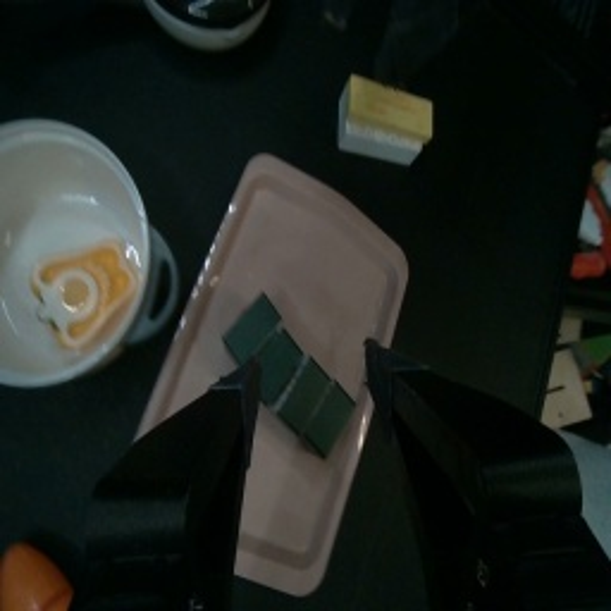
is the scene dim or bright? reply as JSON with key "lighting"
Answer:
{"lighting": "dim"}
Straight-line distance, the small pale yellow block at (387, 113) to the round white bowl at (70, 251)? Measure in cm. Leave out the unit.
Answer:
24.9
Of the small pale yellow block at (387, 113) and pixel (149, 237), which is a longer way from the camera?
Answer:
small pale yellow block at (387, 113)
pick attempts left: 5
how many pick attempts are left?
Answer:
There are 5 pick attempts left.
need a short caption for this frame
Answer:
A gripper reaches over a tray on a dark table, with a bowl beside it.
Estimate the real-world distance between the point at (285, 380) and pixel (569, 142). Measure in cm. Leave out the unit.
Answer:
35.1
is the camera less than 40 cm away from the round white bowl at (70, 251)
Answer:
Yep.
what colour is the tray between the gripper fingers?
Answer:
The tray is a dull pink.
